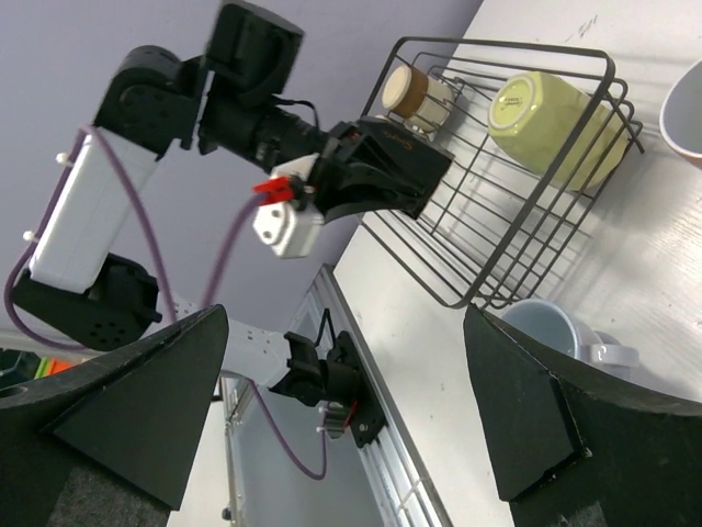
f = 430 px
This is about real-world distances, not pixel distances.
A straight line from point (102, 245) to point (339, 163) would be twenty-four centimetres long.
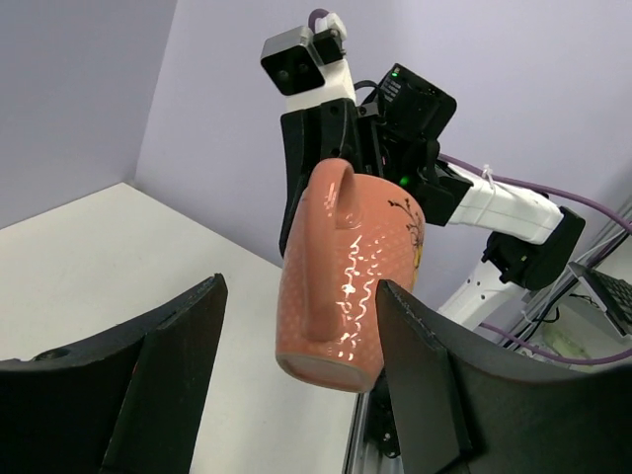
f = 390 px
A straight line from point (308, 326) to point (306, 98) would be twenty centimetres long.
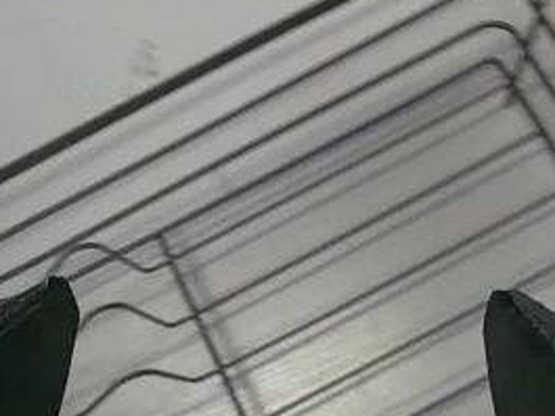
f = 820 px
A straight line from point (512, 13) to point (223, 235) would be twenty centimetres long.
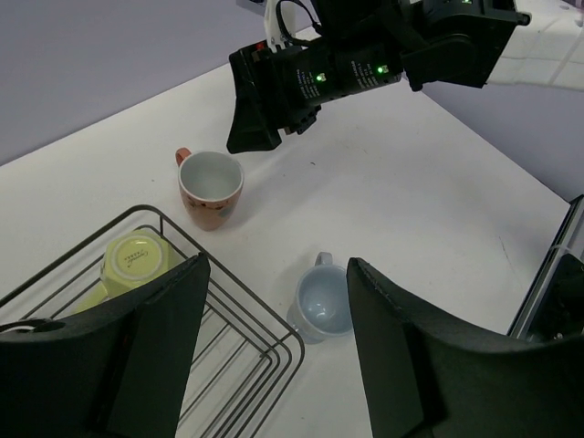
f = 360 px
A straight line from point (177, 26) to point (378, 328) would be sixty-one centimetres long.
